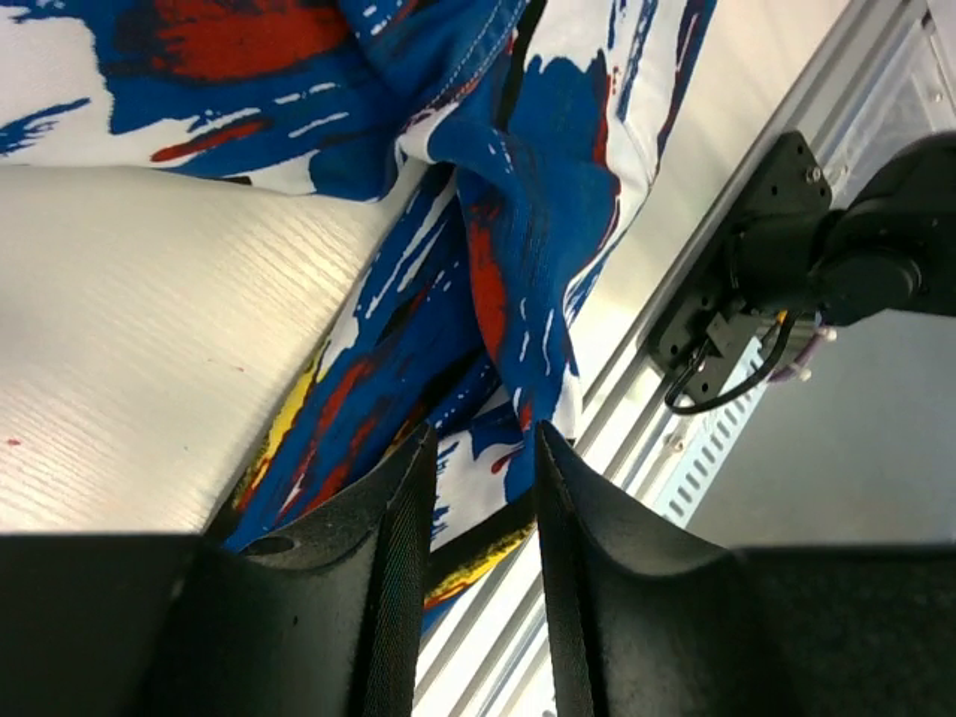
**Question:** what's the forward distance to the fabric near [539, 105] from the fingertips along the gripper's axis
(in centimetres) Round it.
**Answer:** 16 cm

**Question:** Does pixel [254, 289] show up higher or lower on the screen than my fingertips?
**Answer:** higher

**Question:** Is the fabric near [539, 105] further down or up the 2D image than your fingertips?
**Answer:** up

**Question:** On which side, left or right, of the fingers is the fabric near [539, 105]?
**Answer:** right

